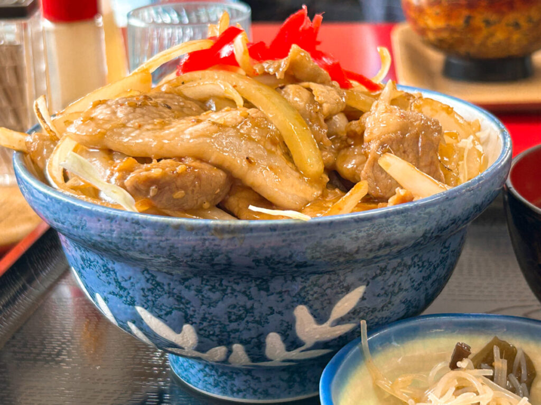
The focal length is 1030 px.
The segment joining the bowl rim at (282, 224) and the sliced onion at (274, 113) has a length of 5.8 centimetres.
Measured point to point, the shredded vegetable garnish at (97, 182) and the grilled pork piece at (199, 140) are 3.5 centimetres apart.
From where the picture was taken, the grilled pork piece at (199, 140) is about 32.5 centimetres away.
The real-world distance between pixel (447, 252) and the bowl foot at (487, 69) is approximately 41.3 centimetres.
From the lens, the shredded vegetable garnish at (97, 182) is about 31.2 centimetres away.
The sliced onion at (274, 113) has a depth from the camera of 34.1 centimetres.
The distance from the camera to pixel (77, 20) comes out to 65.7 centimetres.
